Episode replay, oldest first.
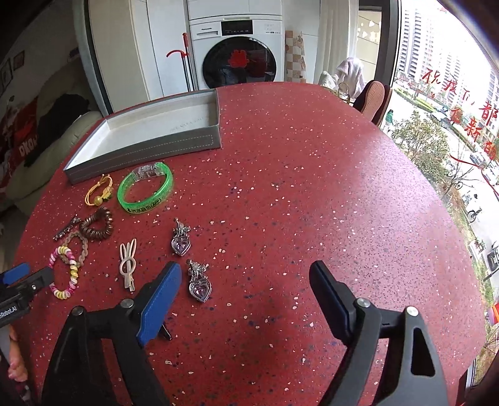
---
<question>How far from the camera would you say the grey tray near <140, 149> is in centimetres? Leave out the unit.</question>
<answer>23.3</answer>
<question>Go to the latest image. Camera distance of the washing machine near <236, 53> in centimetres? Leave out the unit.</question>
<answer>92.3</answer>
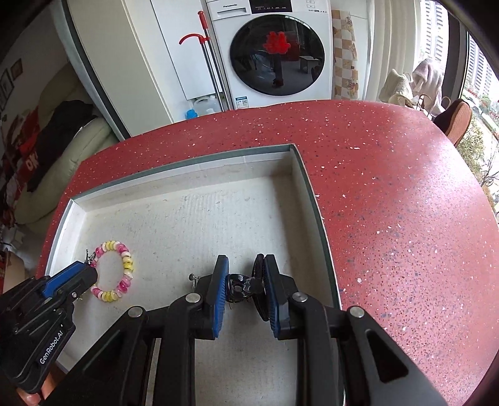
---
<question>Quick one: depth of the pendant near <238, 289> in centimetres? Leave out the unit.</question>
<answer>11.2</answer>
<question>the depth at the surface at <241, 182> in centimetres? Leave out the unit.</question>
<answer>18.0</answer>
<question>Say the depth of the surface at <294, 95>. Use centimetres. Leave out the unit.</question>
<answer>93.2</answer>
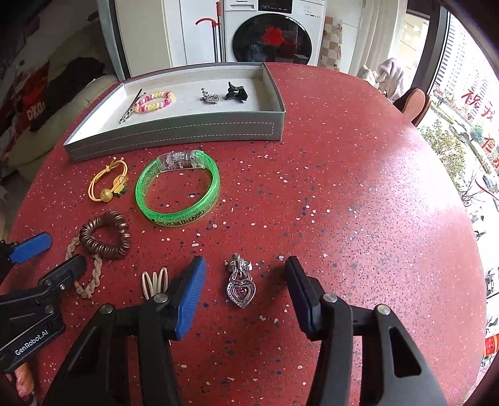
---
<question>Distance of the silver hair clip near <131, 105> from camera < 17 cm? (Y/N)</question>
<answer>N</answer>
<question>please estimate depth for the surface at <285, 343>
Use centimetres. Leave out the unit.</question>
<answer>9.9</answer>
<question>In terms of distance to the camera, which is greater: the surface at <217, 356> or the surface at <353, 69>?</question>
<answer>surface at <353, 69></answer>
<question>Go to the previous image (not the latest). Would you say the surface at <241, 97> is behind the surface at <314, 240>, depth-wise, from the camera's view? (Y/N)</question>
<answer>Y</answer>
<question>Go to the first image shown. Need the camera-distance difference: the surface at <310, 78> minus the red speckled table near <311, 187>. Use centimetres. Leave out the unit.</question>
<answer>95.7</answer>
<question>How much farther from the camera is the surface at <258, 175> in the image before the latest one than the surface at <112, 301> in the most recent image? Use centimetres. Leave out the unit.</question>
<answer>6.8</answer>
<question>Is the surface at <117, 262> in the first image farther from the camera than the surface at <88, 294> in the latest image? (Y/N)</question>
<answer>Y</answer>
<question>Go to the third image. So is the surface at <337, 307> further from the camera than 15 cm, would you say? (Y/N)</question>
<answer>N</answer>
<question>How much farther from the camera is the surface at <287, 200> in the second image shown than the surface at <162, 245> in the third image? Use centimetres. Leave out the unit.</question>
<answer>2.5</answer>
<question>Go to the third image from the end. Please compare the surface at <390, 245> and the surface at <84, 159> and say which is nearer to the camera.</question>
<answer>surface at <390, 245></answer>
